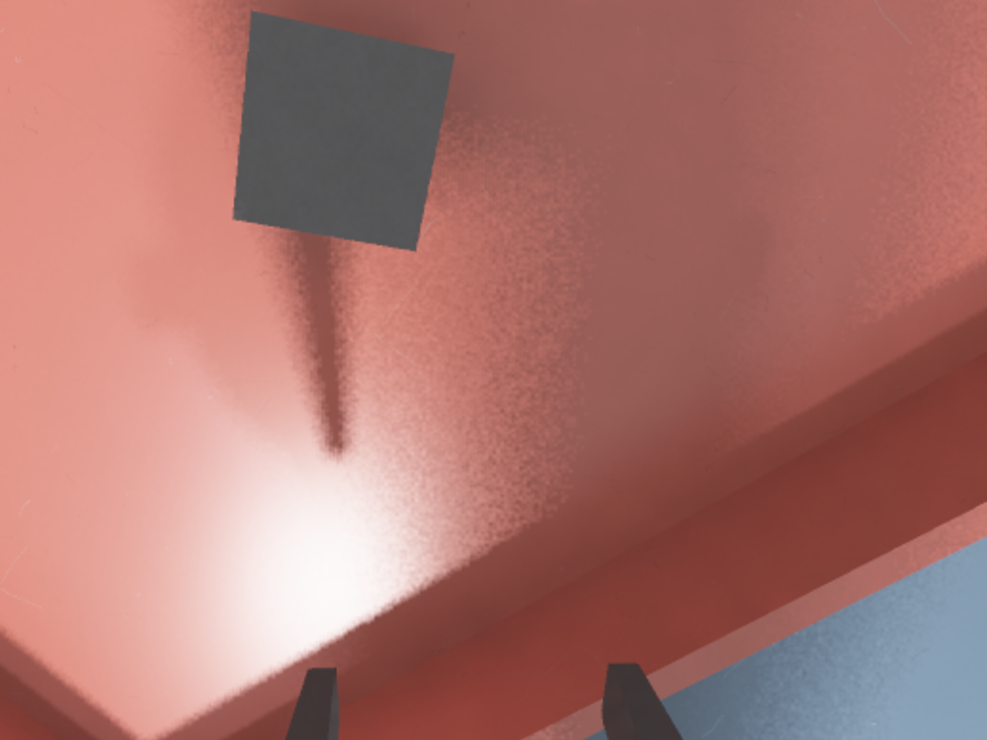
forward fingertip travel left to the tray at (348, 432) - 3.3 centimetres
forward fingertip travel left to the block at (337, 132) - 1.1 centimetres
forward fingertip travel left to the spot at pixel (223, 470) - 3.2 centimetres
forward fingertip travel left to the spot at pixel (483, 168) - 3.5 centimetres
